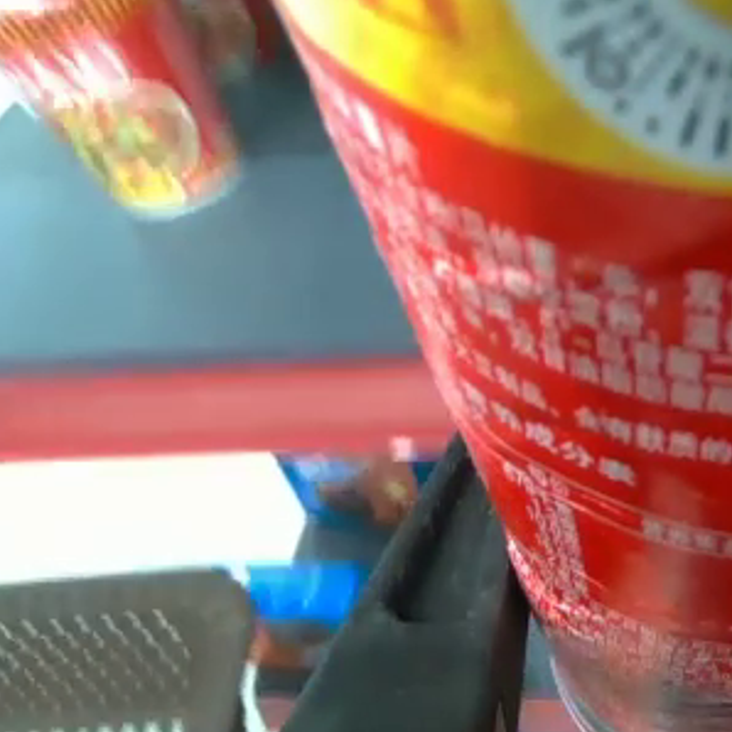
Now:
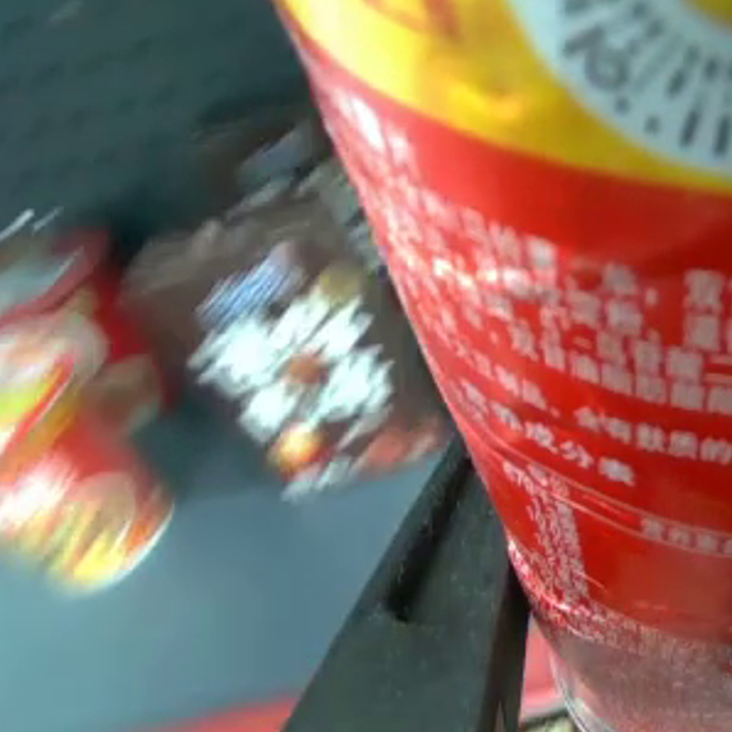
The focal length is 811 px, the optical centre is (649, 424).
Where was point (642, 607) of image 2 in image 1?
on the gripper
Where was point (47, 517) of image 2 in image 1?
[109, 108]
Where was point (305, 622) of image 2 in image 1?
[357, 296]
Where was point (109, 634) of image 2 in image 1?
[152, 266]
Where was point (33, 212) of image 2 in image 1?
out of view
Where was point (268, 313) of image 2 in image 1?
out of view
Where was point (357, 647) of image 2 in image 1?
on the gripper
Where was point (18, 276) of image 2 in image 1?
out of view
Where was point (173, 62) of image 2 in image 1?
out of view
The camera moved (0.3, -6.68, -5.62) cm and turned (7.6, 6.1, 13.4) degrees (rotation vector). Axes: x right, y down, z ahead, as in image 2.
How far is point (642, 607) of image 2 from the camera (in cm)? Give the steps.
Match in image 1: it moves with the camera, so can't triangulate
Estimated depth ≈ 7.0 cm
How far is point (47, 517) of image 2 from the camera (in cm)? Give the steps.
Match in image 1: (109, 108)
Lens distortion: too large to triangulate
Estimated depth ≈ 35.0 cm
